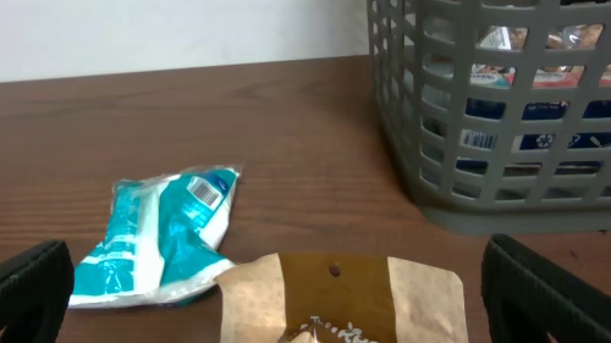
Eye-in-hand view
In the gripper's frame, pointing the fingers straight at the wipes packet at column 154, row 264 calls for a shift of 3 inches to the left and 5 inches down.
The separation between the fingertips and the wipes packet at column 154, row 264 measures 7 inches.
